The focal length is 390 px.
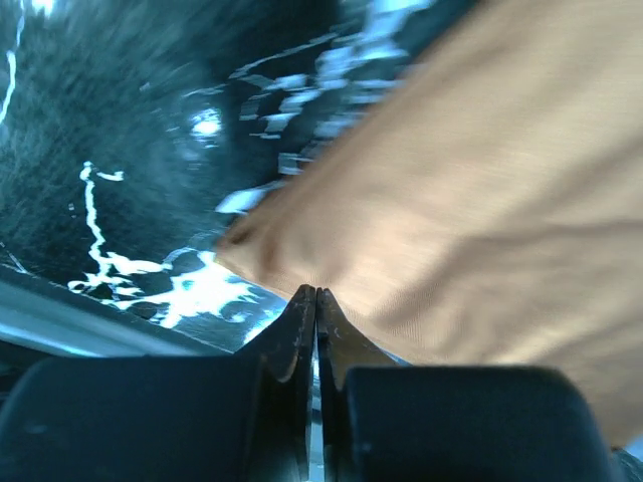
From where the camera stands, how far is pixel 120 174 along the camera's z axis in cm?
12.1

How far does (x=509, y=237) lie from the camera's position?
0.16 metres

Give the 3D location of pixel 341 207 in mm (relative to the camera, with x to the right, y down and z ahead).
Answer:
(6, -13, 140)

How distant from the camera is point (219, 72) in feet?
0.33

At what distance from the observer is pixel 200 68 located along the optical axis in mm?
100

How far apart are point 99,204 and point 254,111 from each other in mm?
62

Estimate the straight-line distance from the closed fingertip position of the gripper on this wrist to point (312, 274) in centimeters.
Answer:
1.6

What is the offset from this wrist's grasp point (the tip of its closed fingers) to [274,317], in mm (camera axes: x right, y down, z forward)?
(-21, 15, 37)

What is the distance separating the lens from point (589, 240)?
168 mm

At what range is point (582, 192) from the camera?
147 millimetres

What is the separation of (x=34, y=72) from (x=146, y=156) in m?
0.03

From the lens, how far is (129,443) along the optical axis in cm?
2.9

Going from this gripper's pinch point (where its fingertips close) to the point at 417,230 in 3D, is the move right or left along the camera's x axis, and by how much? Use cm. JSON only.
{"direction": "right", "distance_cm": 3.9}

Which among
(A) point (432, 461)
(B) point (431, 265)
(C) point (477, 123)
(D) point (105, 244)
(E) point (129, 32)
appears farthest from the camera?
(B) point (431, 265)

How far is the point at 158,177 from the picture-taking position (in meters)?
0.12

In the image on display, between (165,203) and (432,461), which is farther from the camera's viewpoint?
(165,203)

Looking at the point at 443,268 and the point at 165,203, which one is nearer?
the point at 165,203

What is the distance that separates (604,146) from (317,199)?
99mm

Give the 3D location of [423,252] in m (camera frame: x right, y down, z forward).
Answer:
(0.042, 0.003, 0.163)

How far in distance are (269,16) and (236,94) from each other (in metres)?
0.02

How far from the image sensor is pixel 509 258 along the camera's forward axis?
0.17 m

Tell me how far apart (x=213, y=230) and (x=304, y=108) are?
5.7 cm

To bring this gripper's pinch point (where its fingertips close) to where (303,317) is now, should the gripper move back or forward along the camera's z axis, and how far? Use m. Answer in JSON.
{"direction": "back", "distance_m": 0.041}

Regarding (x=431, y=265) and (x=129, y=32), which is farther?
(x=431, y=265)

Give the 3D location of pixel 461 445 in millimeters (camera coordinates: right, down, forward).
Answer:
(11, 15, 30)

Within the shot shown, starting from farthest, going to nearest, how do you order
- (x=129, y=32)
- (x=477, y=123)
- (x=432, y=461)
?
(x=477, y=123) > (x=129, y=32) > (x=432, y=461)

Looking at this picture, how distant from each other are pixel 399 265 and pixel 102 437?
0.478 feet
